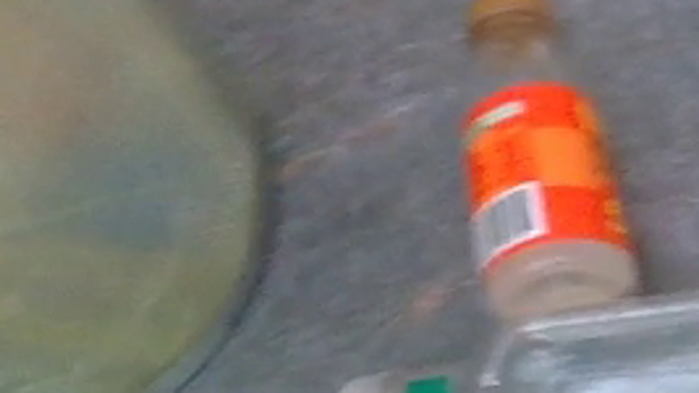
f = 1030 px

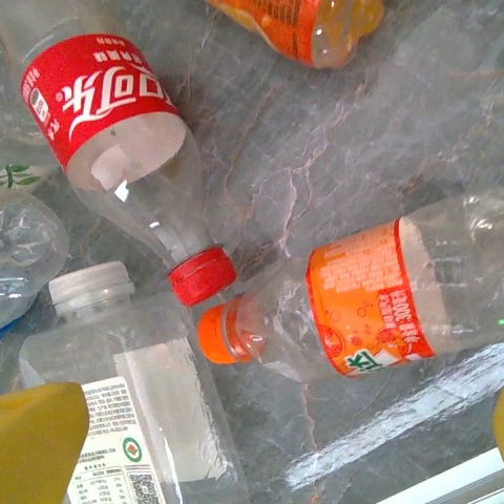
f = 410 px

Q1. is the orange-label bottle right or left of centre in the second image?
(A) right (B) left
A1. A

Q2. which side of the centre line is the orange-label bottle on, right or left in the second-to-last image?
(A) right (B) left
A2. A

